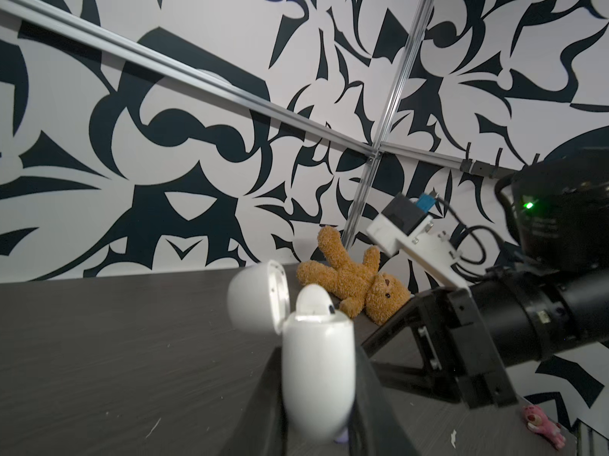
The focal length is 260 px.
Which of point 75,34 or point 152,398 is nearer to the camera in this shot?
point 152,398

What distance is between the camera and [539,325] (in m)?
0.16

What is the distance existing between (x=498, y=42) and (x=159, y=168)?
0.94 metres

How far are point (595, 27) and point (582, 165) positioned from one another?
2.442 ft

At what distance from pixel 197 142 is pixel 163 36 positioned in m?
0.19

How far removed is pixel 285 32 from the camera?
59.8 centimetres

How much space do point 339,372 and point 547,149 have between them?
815 mm

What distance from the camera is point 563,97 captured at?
1.880 feet

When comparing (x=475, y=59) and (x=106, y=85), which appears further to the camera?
(x=475, y=59)

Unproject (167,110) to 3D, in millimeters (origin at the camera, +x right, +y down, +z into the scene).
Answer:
(-278, -227, 526)

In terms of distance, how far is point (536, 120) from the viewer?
609mm

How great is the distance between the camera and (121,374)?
365 millimetres

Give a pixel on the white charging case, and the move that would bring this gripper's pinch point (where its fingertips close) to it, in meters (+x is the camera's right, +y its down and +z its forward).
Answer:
(316,367), offset (0.000, -0.012, -0.025)

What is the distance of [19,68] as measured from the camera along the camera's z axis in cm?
39.7

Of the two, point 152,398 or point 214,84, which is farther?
point 214,84

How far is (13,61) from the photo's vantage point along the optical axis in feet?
1.28

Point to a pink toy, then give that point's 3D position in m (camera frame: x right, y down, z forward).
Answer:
(541,430), at (0.444, 0.355, 0.471)

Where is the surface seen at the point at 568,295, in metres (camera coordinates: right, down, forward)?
(0.174, 0.041, 0.161)

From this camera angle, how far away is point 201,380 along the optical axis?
1.279ft
